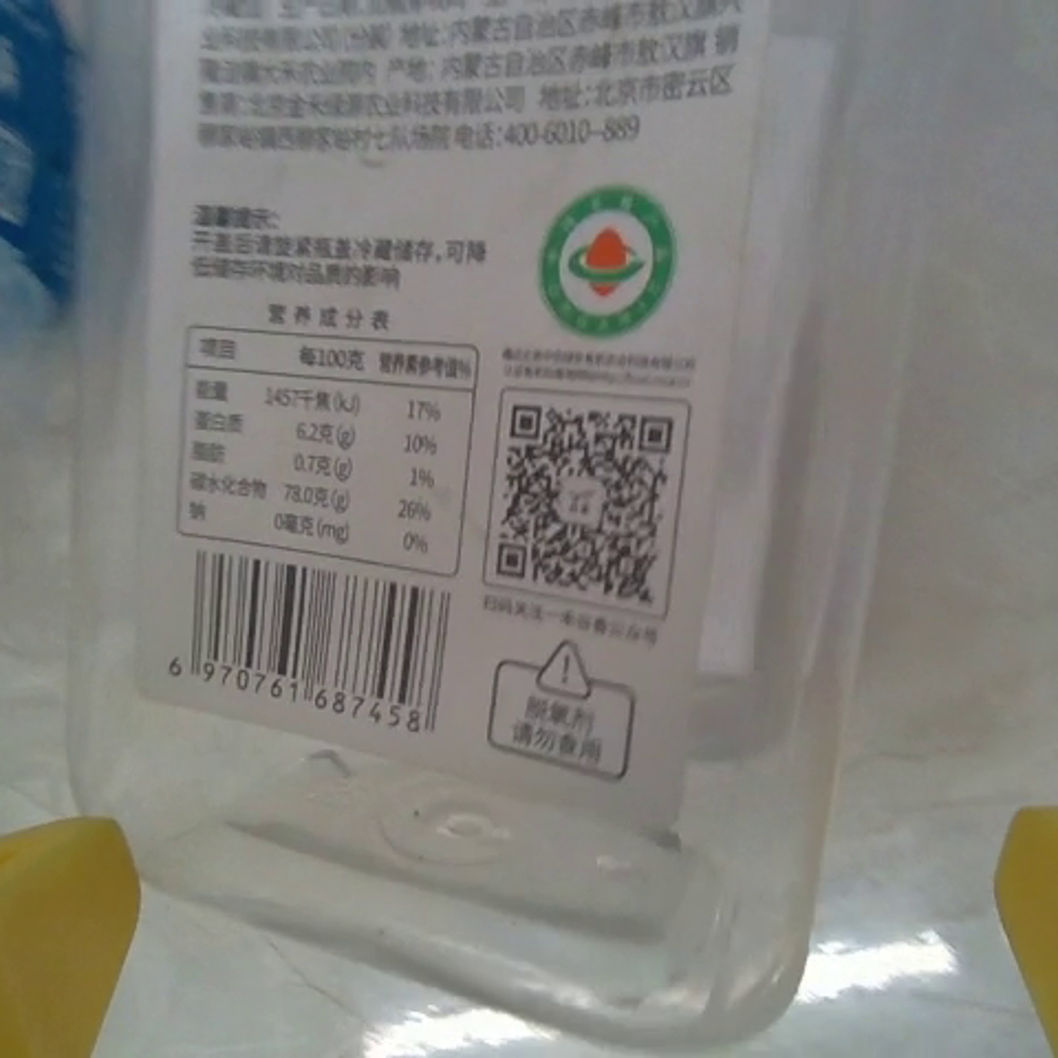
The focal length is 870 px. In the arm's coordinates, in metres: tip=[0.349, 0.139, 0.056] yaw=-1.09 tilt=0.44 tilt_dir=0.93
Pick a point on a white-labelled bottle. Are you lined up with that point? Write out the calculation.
White-labelled bottle: pixel (497, 441)
Spot straight below the gripper: (618, 738)
Offset right in the image: about -0.019 m
Offset up in the image: about 0.046 m
Image right, in the arm's axes = (cos(yaw), sin(yaw)) = (cos(-1.09), sin(-1.09)) = (0.462, -0.887)
Image up, in the arm's axes = (-sin(yaw), cos(yaw)) = (0.887, 0.462)
Move = offset right * image right + offset up * image up = -0.019 * (0.462, -0.887) + 0.046 * (0.887, 0.462) = (0.032, 0.038) m
Target = tip + move = (0.349, 0.139) + (0.032, 0.038) = (0.381, 0.177) m
Distance to move = sqrt(0.032^2 + 0.038^2) = 0.050 m
Lined up (within 0.02 m)? 0.050 >= 0.02, so no
